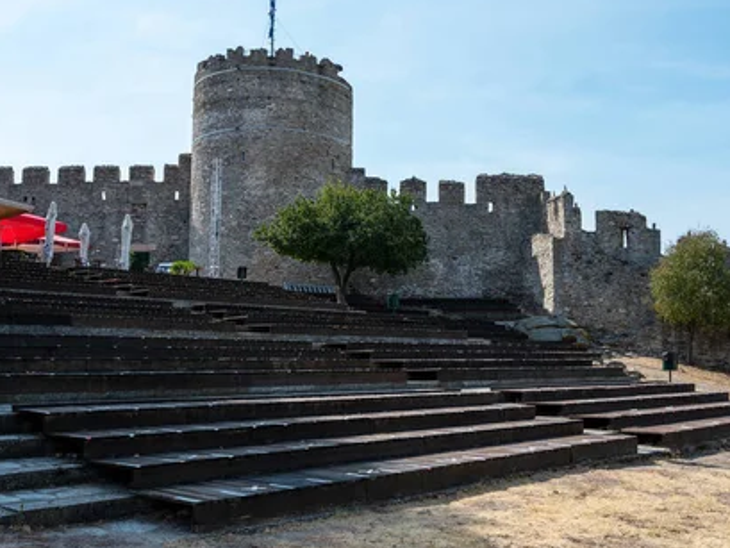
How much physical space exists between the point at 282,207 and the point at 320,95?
4.99 meters

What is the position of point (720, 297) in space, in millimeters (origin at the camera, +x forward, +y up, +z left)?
(26714, -762, -11648)

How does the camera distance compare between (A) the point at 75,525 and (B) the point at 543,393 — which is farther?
(B) the point at 543,393

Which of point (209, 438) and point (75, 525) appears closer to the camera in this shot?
point (75, 525)

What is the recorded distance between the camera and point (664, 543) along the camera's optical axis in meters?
5.95

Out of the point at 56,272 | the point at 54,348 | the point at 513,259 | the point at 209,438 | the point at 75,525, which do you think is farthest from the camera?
the point at 513,259

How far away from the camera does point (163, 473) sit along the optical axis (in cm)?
647

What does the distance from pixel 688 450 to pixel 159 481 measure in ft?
26.4

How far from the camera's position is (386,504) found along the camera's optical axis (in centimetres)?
702

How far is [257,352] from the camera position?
12.0 m

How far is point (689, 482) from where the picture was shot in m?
8.76

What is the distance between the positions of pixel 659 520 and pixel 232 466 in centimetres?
354

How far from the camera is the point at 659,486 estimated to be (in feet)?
27.9

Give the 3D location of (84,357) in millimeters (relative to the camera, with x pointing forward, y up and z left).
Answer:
(9150, -893, 2970)

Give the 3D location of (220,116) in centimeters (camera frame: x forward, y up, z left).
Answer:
(3232, 597, 547)

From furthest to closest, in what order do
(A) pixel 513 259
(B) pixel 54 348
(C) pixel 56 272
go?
1. (A) pixel 513 259
2. (C) pixel 56 272
3. (B) pixel 54 348

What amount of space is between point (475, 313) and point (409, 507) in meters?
22.9

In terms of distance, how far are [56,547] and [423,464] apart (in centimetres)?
365

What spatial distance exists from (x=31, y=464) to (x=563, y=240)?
25.7 meters

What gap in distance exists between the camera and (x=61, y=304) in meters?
13.4

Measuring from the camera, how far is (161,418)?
25.7 feet

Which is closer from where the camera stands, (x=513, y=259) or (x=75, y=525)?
(x=75, y=525)

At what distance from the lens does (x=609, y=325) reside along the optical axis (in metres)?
29.7
